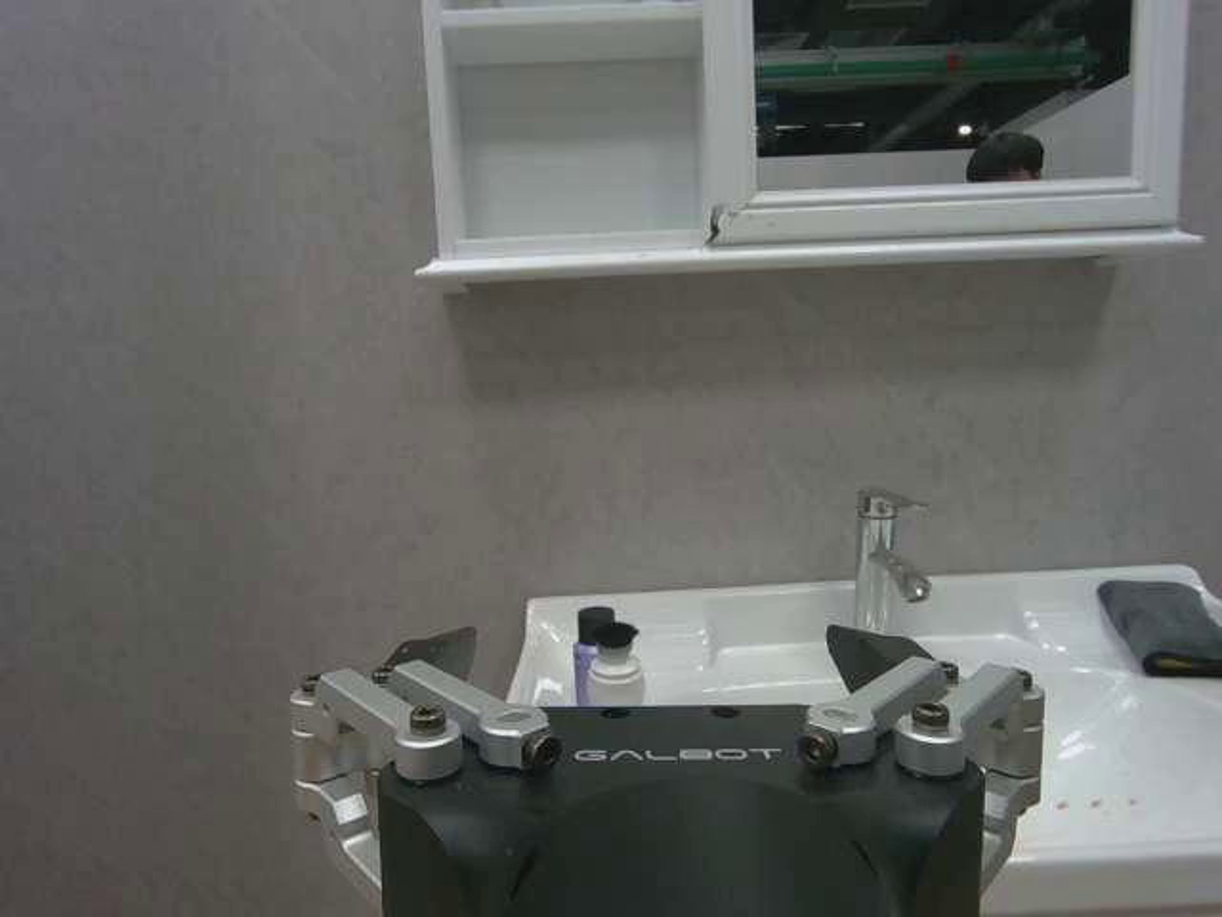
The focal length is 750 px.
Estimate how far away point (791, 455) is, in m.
0.90
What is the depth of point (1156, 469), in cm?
91.4
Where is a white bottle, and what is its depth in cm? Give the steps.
Pixel: (617, 677)
Edges: (592, 664), (640, 664)
Apparent span = 640 − 592 = 48 px
True span ≈ 3.6 cm
Depth = focal length × true span ÷ apparent span = 750 × 3.6 ÷ 48 = 56.2 cm
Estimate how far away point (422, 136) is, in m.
0.84
